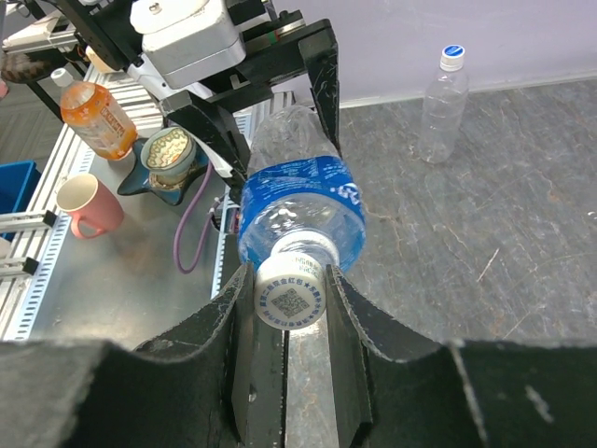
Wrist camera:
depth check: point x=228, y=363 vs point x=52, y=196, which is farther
Point x=52, y=196

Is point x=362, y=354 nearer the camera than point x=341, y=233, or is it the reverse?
Point x=362, y=354

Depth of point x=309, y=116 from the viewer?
Roughly 11.2in

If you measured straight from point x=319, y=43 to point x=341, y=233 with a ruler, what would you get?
Roughly 4.6in

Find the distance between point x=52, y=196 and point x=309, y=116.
Roughly 30.0in

